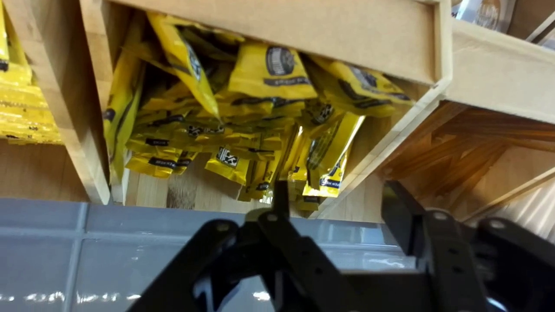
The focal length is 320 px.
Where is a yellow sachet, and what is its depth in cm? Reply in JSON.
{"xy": [269, 74], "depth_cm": 11.7}
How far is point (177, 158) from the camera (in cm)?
20.8
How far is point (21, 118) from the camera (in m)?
0.163
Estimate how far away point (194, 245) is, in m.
0.106
